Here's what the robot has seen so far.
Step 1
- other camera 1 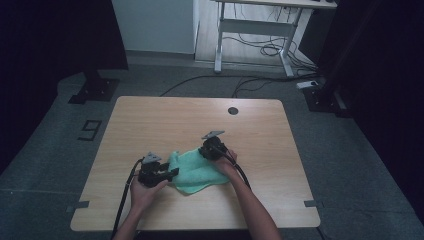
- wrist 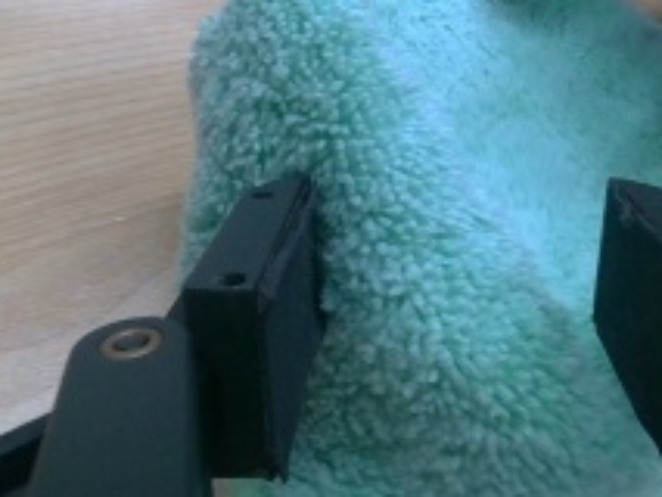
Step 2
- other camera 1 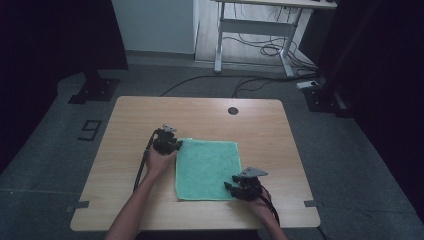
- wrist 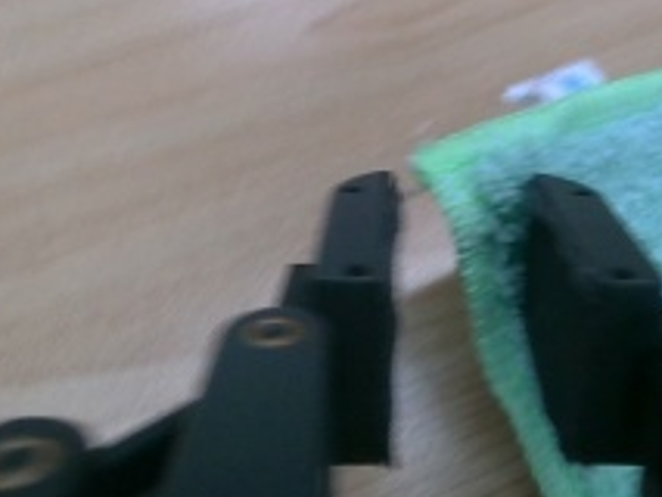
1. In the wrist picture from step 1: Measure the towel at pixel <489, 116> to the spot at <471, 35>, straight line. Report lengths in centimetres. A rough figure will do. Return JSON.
{"value_cm": 3}
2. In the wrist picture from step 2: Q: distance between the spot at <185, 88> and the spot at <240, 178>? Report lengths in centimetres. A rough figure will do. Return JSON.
{"value_cm": 3}
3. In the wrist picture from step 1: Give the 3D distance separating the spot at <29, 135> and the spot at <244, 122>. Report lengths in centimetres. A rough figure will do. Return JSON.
{"value_cm": 6}
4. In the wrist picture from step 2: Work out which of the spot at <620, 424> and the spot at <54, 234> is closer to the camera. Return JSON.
{"value": "spot at <620, 424>"}
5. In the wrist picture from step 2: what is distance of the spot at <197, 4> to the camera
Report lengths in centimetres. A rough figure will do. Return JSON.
{"value_cm": 17}
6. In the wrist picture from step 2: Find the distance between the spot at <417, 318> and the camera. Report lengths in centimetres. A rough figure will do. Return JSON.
{"value_cm": 13}
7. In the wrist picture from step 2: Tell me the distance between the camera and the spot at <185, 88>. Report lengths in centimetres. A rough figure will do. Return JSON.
{"value_cm": 16}
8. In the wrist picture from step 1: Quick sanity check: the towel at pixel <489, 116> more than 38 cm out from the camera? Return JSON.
{"value": false}
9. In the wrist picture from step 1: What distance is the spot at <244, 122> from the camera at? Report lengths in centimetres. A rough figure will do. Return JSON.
{"value_cm": 12}
